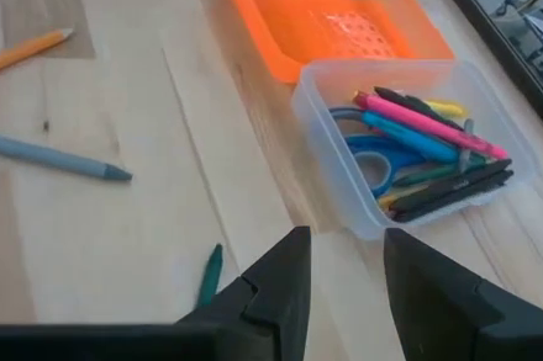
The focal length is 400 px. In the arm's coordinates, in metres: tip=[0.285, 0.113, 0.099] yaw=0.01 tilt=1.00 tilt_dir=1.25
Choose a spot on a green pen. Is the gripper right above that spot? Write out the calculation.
Green pen: at (210, 276)
Where the gripper would land: (222, 326)
Error right in the image ≈ -0.010 m
Error up in the image ≈ 0.024 m
Image right, in the arm's axes = (cos(yaw), sin(yaw)) = (cos(0.01), sin(0.01)) = (1.000, 0.010)
Image up, in the arm's axes = (-sin(yaw), cos(yaw)) = (-0.010, 1.000)
Move = error right * image right + error up * image up = -0.010 * (1.000, 0.010) + 0.024 * (-0.010, 1.000) = (-0.010, 0.024) m
New position = tip + move = (0.285, 0.113) + (-0.010, 0.024) = (0.275, 0.137) m
Distance to move = sqrt((-0.010)^2 + 0.024^2) = 0.026 m
Lined up (within 0.02 m)? 0.026 >= 0.02, so no
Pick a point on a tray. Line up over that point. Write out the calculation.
Tray: at (322, 104)
Where the gripper would land: (222, 326)
Error right in the image ≈ 0.040 m
Error up in the image ≈ 0.139 m
Image right, in the arm's axes = (cos(yaw), sin(yaw)) = (cos(0.01), sin(0.01)) = (1.000, 0.010)
Image up, in the arm's axes = (-sin(yaw), cos(yaw)) = (-0.010, 1.000)
Move = error right * image right + error up * image up = 0.040 * (1.000, 0.010) + 0.139 * (-0.010, 1.000) = (0.039, 0.139) m
New position = tip + move = (0.285, 0.113) + (0.039, 0.139) = (0.324, 0.252) m
Distance to move = sqrt(0.039^2 + 0.139^2) = 0.144 m
Lined up before moving (within 0.02 m)? 0.144 >= 0.02, so no
